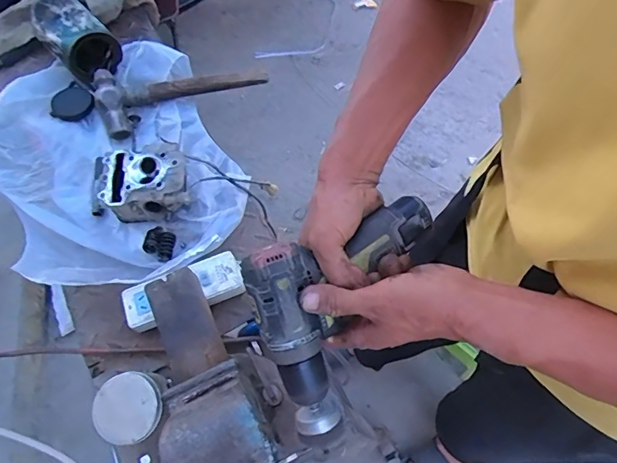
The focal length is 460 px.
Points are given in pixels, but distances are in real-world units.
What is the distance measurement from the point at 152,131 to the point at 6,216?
2.079 ft

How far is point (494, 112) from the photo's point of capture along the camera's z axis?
5.577ft

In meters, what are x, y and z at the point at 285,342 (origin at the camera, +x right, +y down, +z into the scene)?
(-0.019, 0.092, 0.383)

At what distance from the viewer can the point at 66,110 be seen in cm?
75.3

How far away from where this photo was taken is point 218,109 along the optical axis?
165.3cm

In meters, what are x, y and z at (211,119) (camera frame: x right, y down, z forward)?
(-0.336, -0.390, 1.602)

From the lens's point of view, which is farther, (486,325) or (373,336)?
(373,336)

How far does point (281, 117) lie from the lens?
1.700 metres

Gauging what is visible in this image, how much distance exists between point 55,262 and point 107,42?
0.388 meters

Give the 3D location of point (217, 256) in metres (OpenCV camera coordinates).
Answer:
(-0.129, 0.035, 0.652)

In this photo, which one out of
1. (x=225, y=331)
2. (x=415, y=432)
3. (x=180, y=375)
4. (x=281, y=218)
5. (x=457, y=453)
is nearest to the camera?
(x=180, y=375)

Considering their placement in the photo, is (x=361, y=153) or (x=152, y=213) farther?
(x=152, y=213)

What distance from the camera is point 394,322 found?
1.197ft

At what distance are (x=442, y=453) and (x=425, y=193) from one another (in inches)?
31.43

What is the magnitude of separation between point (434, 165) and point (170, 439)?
1.359m

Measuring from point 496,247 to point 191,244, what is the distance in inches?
16.70

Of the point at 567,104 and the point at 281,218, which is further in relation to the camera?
the point at 281,218

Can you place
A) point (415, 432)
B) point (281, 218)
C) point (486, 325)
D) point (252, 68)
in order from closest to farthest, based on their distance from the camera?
point (486, 325), point (415, 432), point (281, 218), point (252, 68)

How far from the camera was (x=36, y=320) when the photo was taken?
106.7 centimetres

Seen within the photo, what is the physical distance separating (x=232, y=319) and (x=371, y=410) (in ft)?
2.320

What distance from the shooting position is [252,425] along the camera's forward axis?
0.413 meters

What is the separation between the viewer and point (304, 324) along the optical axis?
0.383 metres

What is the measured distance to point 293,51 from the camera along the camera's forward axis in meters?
1.826
